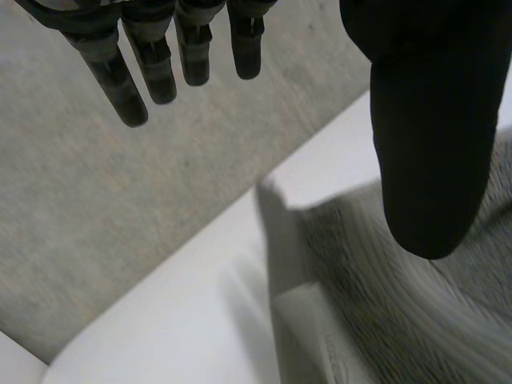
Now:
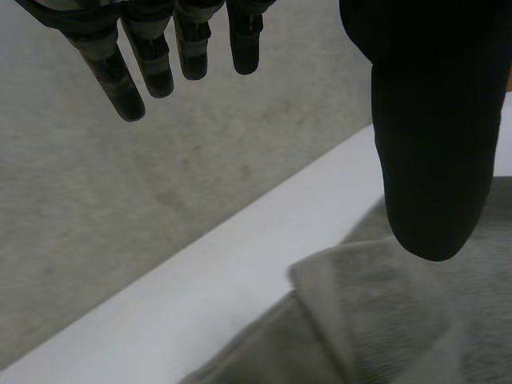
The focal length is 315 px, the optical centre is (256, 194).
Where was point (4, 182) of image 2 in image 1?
[129, 66]
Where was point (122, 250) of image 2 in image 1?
[255, 137]
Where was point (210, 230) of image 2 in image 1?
[344, 110]
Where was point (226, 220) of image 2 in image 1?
[361, 96]
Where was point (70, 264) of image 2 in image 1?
[205, 155]
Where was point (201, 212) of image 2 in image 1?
[332, 88]
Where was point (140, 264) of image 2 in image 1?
[274, 152]
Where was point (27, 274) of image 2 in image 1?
[168, 167]
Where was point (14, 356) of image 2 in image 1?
[173, 247]
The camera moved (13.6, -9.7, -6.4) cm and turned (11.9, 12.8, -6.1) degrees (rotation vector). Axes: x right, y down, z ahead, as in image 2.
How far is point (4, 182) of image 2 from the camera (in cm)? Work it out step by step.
Same point in image 1: (129, 66)
Lens distortion: small
Corrected for the turn = (129, 66) rotated by (-11.9, -12.8, 6.1) degrees = (62, 110)
Parallax in y = 110 - 182 = -72 px
Pixels from centre = 110 - 194 = -84 px
Depth = (focal length * move down - pixels from centre * move ahead) / parallax = (315 * (-9.7) - (-84) * (-6.4)) / (-72) = (-3055.5 - 537.6) / (-72) = -3593.1 / (-72) = 49.9 cm
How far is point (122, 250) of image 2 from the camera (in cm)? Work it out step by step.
Same point in image 1: (255, 137)
Lens distortion: small
Corrected for the turn = (255, 137) rotated by (-11.9, -12.8, 6.1) degrees = (187, 199)
Parallax in x = 187 - 122 = 65 px
Pixels from centre = 187 - 256 = -69 px
Depth = (focal length * move right - pixels from centre * move ahead) / parallax = (315 * 13.6 - (-69) * (-6.4)) / 65 = (4284 - 441.6) / 65 = 3842.4 / 65 = 59.1 cm
